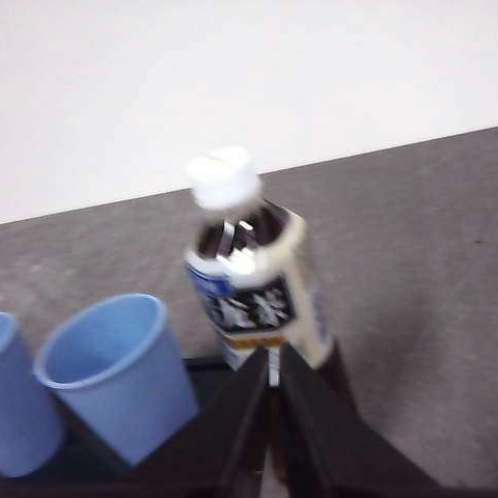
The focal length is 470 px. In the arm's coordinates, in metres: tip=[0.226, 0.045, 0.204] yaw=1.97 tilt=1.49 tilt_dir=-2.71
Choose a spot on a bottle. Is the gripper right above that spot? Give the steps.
Bottle: pixel (250, 269)
Where the gripper would land: below the picture
Gap right in the picture ≈ -0.017 m
Gap up in the picture ≈ 0.091 m
Picture right, in the arm's axes = (cos(yaw), sin(yaw)) = (cos(1.97), sin(1.97)) = (-0.389, 0.921)
Picture up, in the arm's axes = (-sin(yaw), cos(yaw)) = (-0.921, -0.389)
Move = gap right × picture right + gap up × picture up = -0.017 × (-0.389, 0.921) + 0.091 × (-0.921, -0.389) = (-0.077, -0.051) m
Goal = tip + move = (0.226, 0.045) + (-0.077, -0.051) = (0.149, -0.006) m
Length of the move = √((-0.077)² + (-0.051)²) = 0.092 m
Lined up (within 0.02 m)? 0.092 ≥ 0.02, so no
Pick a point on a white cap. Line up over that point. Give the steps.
White cap: pixel (225, 181)
Where the gripper would land: below the picture
Gap right in the picture ≈ -0.017 m
Gap up in the picture ≈ 0.107 m
Picture right, in the arm's axes = (cos(yaw), sin(yaw)) = (cos(1.97), sin(1.97)) = (-0.389, 0.921)
Picture up, in the arm's axes = (-sin(yaw), cos(yaw)) = (-0.921, -0.389)
Move = gap right × picture right + gap up × picture up = -0.017 × (-0.389, 0.921) + 0.107 × (-0.921, -0.389) = (-0.092, -0.057) m
Goal = tip + move = (0.226, 0.045) + (-0.092, -0.057) = (0.134, -0.012) m
Length of the move = √((-0.092)² + (-0.057)²) = 0.108 m
Lined up before the move (within 0.02 m)? 0.108 ≥ 0.02, so no
